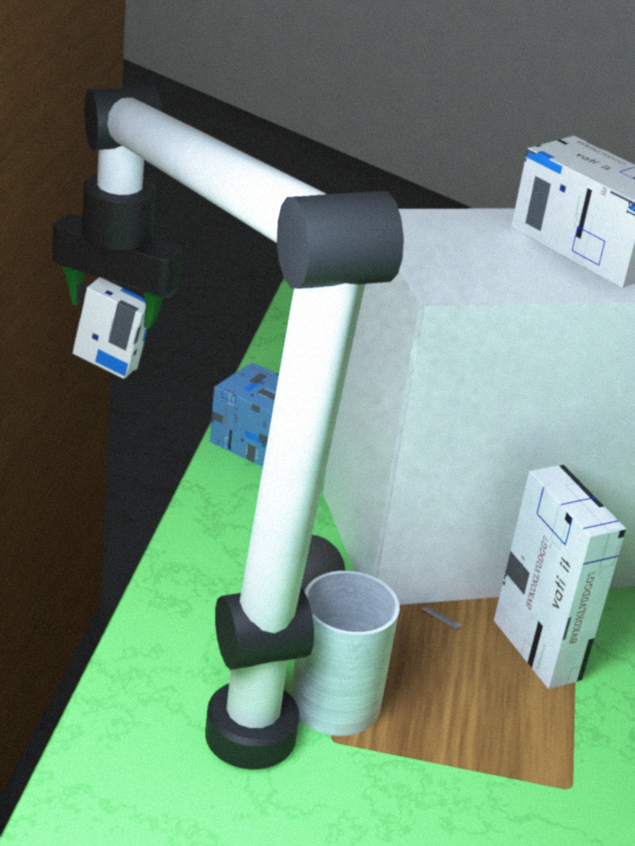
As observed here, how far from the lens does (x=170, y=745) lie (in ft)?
3.978

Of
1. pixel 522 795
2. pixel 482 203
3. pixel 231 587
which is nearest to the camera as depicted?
pixel 522 795

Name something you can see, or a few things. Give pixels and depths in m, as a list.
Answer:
- mug (346, 659): 1.194 m

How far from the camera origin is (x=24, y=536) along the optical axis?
2072mm

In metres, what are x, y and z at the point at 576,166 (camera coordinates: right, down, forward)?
(0.227, -0.225, 1.284)

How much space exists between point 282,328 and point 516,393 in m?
0.573

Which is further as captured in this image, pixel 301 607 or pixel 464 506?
pixel 464 506

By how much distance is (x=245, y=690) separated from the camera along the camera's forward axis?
1.171m

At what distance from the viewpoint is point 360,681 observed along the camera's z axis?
1.210 meters

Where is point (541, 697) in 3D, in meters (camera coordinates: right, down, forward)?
(0.201, 0.246, 1.309)

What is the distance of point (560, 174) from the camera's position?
1288mm

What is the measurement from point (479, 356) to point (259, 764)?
387 mm

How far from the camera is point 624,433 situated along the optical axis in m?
1.338

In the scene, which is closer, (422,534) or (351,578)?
(351,578)

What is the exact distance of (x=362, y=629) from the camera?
127.2cm

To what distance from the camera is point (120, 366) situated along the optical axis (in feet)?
5.094

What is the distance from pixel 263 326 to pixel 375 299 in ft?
1.619

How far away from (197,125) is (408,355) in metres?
3.363
